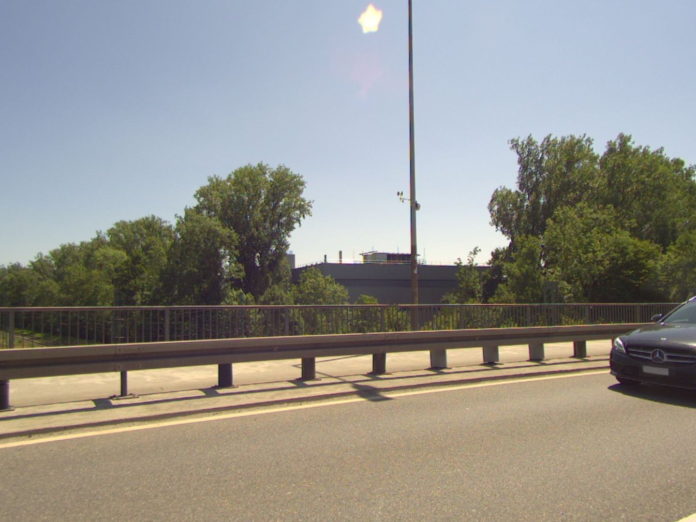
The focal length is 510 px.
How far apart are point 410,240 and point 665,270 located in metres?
55.9

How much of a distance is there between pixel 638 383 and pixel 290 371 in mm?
5440

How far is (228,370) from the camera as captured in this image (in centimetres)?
792

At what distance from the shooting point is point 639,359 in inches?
321

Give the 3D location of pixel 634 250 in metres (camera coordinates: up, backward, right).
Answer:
(1.01, -60.40, 31.45)

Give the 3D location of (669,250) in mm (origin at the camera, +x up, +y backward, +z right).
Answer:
(939, -55531, 32275)

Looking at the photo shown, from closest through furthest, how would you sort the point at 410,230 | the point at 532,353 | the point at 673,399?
the point at 673,399 → the point at 532,353 → the point at 410,230

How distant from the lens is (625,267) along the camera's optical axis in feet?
186

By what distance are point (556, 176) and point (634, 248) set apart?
76.4 feet

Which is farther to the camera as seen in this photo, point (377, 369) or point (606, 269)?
point (606, 269)

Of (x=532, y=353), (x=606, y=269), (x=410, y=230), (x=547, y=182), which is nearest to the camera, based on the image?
(x=532, y=353)

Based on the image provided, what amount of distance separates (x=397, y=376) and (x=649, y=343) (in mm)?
3882

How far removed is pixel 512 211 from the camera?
271ft

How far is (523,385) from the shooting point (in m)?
7.86

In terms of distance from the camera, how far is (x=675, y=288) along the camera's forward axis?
53734mm

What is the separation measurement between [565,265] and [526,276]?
9911mm

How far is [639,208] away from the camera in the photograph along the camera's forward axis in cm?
7897

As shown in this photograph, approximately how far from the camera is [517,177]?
8371 centimetres

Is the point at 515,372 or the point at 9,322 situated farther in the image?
the point at 515,372

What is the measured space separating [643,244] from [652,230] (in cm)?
1228

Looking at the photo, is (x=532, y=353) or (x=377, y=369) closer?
(x=377, y=369)

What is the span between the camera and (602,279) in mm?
58376

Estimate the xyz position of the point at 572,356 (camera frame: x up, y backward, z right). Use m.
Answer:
(-1.86, -10.67, 4.43)
